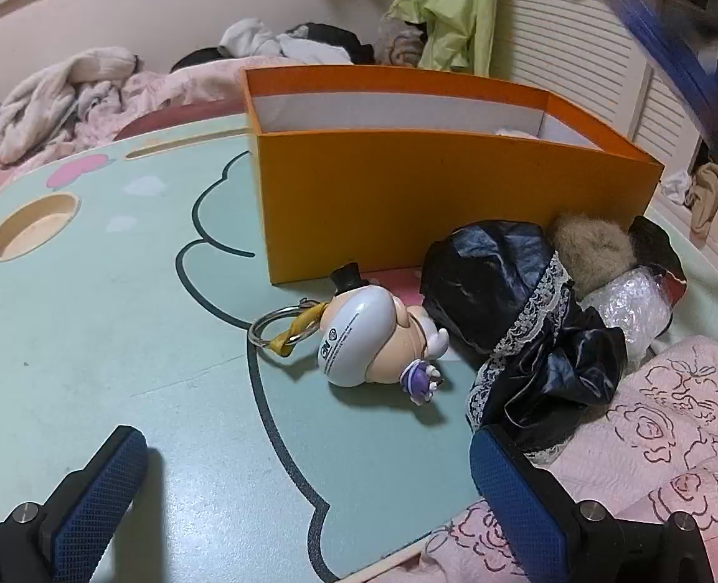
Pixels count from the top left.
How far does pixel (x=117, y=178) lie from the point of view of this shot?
Somewhere near 235 mm.
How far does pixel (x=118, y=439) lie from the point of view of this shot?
Somewhere near 85 mm.
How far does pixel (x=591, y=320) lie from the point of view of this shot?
Somewhere near 113 mm.
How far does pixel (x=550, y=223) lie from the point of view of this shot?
Somewhere near 187 mm.
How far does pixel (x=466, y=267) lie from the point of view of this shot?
Somewhere near 127 mm.
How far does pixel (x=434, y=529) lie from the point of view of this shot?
Somewhere near 93 mm.
